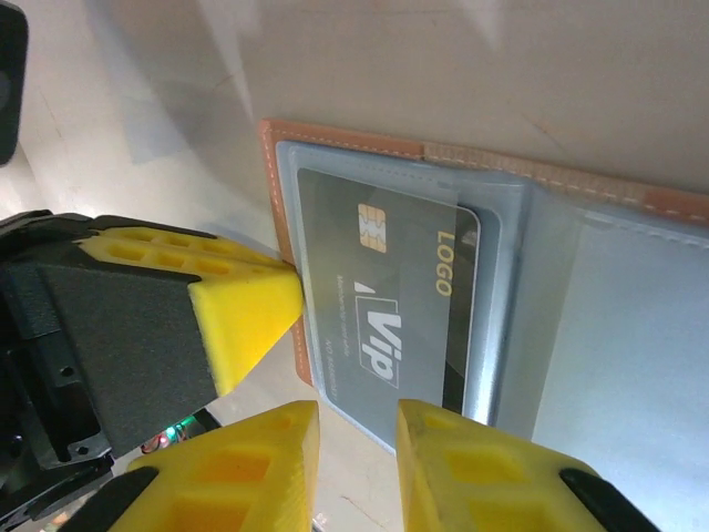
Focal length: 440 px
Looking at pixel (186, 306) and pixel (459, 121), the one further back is pixel (186, 306).
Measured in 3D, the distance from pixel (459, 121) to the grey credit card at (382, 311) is 5.0 centimeters.
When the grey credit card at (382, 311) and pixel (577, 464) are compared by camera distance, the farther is the grey credit card at (382, 311).
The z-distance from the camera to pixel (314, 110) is 11.7 centimeters.
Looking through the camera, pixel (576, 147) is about 7.4 centimeters away.
